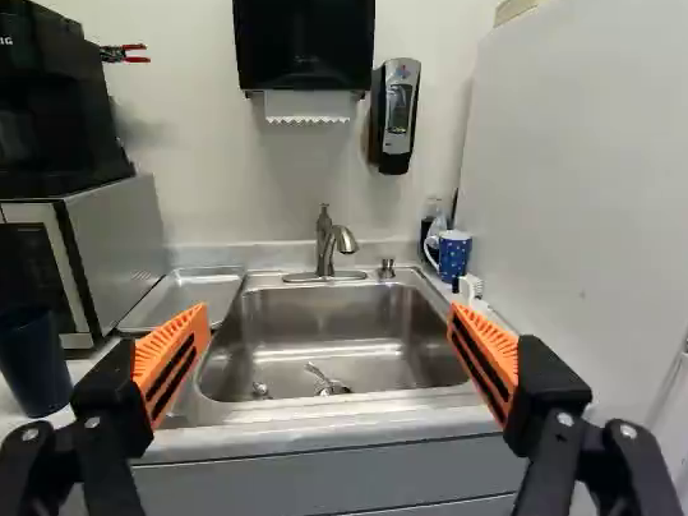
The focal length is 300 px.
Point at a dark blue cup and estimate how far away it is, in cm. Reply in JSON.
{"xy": [29, 364], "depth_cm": 44.7}
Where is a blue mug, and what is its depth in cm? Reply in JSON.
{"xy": [455, 257], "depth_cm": 86.3}
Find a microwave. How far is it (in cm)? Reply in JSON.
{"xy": [115, 252], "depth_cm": 66.5}
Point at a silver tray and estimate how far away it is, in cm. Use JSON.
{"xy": [183, 296], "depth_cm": 83.4}
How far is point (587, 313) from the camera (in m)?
0.51
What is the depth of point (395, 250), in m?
1.02
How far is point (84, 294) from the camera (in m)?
0.57
